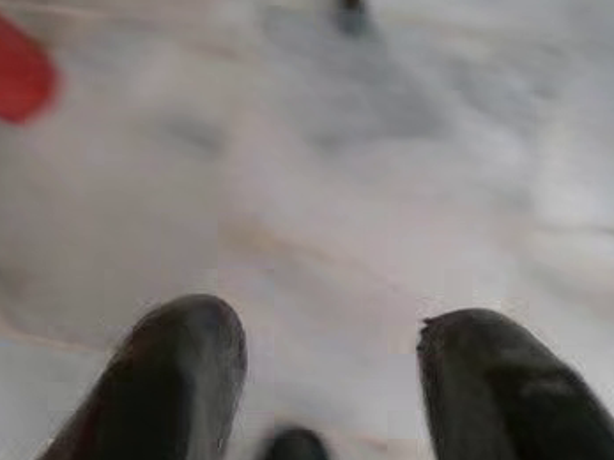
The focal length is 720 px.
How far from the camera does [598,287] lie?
23.57 inches

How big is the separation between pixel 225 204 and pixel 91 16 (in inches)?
11.26

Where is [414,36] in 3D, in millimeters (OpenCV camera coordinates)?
(91, -164, 634)

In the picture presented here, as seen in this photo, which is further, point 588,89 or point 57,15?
point 57,15

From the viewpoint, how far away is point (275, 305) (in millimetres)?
623

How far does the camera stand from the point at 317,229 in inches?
24.62

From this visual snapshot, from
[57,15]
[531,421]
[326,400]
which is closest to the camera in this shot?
[531,421]

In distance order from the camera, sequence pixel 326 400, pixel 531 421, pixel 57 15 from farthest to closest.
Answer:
pixel 57 15 → pixel 326 400 → pixel 531 421

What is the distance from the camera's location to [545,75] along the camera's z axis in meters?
0.620

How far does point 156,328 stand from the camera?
8.2cm

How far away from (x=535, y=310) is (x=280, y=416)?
232 mm

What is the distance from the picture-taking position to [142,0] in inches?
29.57

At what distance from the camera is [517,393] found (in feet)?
0.230

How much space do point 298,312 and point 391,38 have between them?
0.816 ft

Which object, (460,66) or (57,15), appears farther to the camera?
(57,15)

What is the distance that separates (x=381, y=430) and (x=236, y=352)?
53.0cm

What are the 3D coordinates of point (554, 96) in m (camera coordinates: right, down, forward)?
(0.205, -0.110, 0.618)

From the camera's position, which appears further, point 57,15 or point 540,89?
point 57,15

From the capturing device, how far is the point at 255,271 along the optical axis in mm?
629

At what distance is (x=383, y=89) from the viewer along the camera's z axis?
2.075ft

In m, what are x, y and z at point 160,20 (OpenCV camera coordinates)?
(-0.147, -0.208, 0.732)

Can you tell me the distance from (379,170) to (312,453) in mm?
246

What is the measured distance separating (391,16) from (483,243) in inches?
8.27
